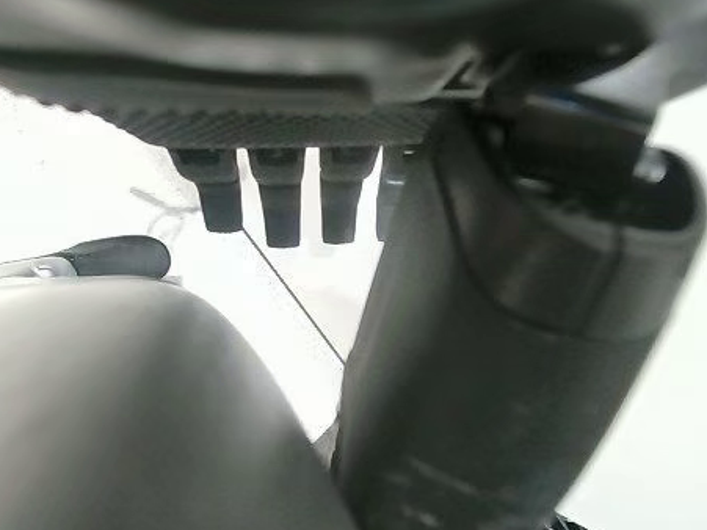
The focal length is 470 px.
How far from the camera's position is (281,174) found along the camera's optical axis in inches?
4.56

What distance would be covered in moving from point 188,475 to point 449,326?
0.045 meters

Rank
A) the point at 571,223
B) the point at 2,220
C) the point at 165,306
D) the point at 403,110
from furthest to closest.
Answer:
the point at 2,220 → the point at 165,306 → the point at 403,110 → the point at 571,223

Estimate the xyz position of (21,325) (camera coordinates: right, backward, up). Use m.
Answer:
(-0.070, -0.097, -0.013)

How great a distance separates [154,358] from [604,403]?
0.069 meters

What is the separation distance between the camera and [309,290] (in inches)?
21.99

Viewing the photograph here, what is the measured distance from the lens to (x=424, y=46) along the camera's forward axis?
50mm

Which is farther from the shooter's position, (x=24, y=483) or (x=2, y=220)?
(x=2, y=220)

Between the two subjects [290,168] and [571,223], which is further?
[290,168]

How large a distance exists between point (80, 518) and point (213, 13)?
6.2cm

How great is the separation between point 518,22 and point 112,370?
7.7 centimetres

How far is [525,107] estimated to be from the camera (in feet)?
0.167

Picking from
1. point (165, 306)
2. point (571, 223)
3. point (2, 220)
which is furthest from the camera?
point (2, 220)

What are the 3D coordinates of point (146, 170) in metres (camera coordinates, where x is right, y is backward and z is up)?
(-0.277, -0.632, 0.125)

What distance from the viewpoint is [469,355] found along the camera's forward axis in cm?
5.3

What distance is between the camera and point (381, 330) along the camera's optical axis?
6.3 centimetres

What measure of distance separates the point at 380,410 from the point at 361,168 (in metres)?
0.068

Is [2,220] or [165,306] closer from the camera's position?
[165,306]

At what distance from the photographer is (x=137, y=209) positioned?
62.7 centimetres

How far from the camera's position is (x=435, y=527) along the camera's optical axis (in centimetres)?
6.7

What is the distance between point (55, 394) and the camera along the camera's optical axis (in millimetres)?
75

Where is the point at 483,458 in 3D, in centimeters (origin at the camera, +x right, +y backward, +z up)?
(1.6, -5.8, -2.4)

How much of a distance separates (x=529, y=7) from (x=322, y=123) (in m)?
0.036
